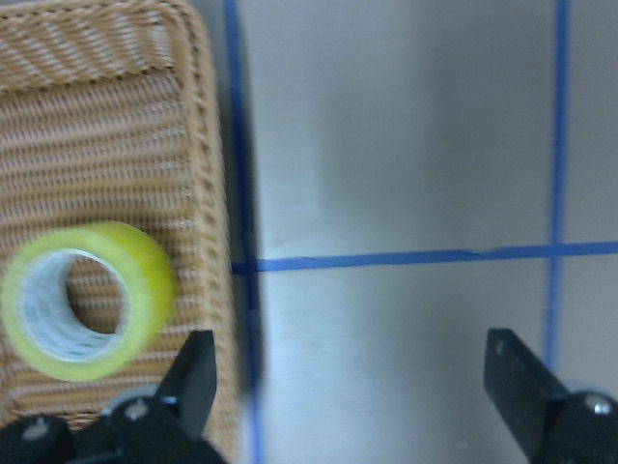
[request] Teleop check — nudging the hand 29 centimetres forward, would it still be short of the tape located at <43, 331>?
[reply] no
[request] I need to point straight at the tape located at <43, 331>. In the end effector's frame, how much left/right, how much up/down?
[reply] 21.8 centimetres left, then 7.1 centimetres down
